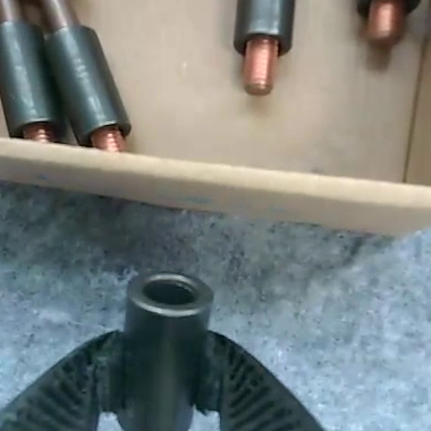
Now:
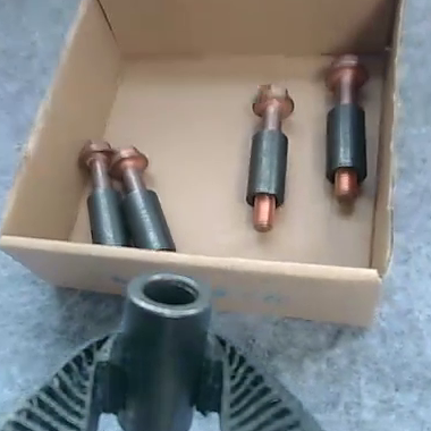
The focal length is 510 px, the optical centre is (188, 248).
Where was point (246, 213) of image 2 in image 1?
[232, 63]
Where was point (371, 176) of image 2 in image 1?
[423, 4]
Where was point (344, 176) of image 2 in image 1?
[385, 7]
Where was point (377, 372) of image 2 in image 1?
[404, 297]
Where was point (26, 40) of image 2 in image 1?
out of view
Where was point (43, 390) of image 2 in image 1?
on the gripper
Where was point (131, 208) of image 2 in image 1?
[58, 56]
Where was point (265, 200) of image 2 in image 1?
[264, 45]
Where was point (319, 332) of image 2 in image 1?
[331, 243]
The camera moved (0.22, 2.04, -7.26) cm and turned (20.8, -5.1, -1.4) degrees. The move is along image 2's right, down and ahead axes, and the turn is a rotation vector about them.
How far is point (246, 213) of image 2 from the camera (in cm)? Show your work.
In image 1: (232, 63)
Lens distortion: small
Corrected for the turn = (232, 63) rotated by (-20.8, 5.1, 1.4) degrees = (277, 256)
Shift in y = 256 − 213 = 43 px
Pixels from centre = 256 − 248 = 8 px
Depth = (focal length × move down − pixels from centre × move ahead) / shift = (510 × 2.04 − 8 × (-7.26)) / 43 = (1040.4 − (-58.08)) / 43 = 1098.48 / 43 = 25.5 cm
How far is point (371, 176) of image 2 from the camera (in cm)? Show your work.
In image 1: (423, 4)
Lens distortion: small
Corrected for the turn = (423, 4) rotated by (-20.8, 5.1, 1.4) degrees = (458, 206)
Shift in x = 458 − 371 = 87 px
Pixels from centre = 458 − 188 = 270 px
Depth = (focal length × move right − pixels from centre × move ahead) / shift = (510 × 0.22 − 270 × (-7.26)) / 87 = (112.2 − (-1960.2)) / 87 = 2072.4 / 87 = 23.8 cm
